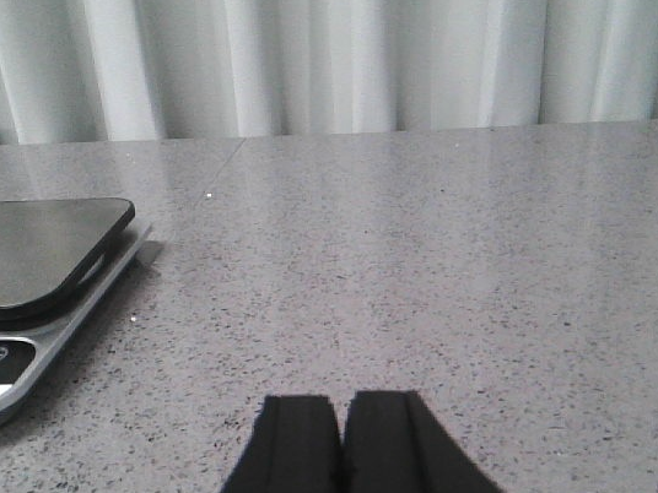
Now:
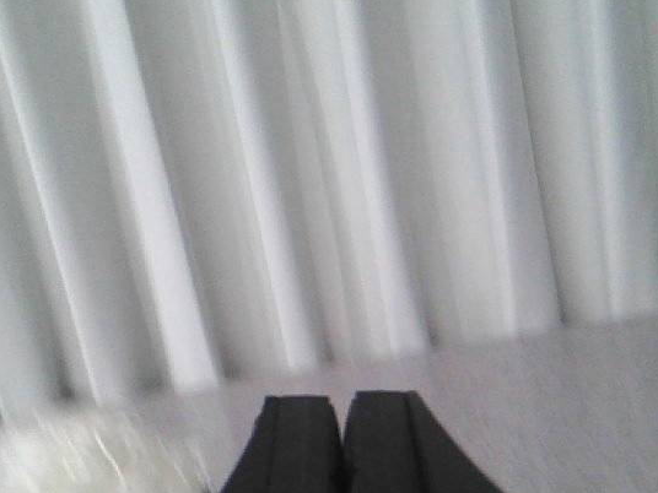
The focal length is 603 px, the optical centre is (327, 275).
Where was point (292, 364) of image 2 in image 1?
[244, 133]
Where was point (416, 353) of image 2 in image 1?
[379, 131]
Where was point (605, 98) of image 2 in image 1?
out of view
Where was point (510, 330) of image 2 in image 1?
[482, 121]
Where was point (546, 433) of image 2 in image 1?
[505, 205]
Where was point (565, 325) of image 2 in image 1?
[541, 121]
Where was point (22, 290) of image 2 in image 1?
out of view
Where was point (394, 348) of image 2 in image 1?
[356, 126]
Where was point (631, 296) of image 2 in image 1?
[617, 98]
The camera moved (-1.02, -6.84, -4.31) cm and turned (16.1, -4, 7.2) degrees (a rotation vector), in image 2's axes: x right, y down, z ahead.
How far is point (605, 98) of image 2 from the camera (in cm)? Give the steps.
Match in image 1: out of view, so can't triangulate
Depth by eye ≈ 66.5 cm
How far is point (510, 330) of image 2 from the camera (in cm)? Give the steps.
Match in image 1: (482, 121)
Lens distortion: small
Without the rotation = (482, 121) rotated by (-16.1, 4, -7.2) degrees = (512, 272)
Parallax in y = 272 - 330 = -58 px
Pixels from centre = 272 - 275 = -3 px
Depth = (focal length · move down - pixels from centre · move ahead) / parallax = (603 · (-6.84) - (-3) · (-4.31)) / (-58) = (-4124.52 - 12.93) / (-58) = -4137.45 / (-58) = 71.3 cm
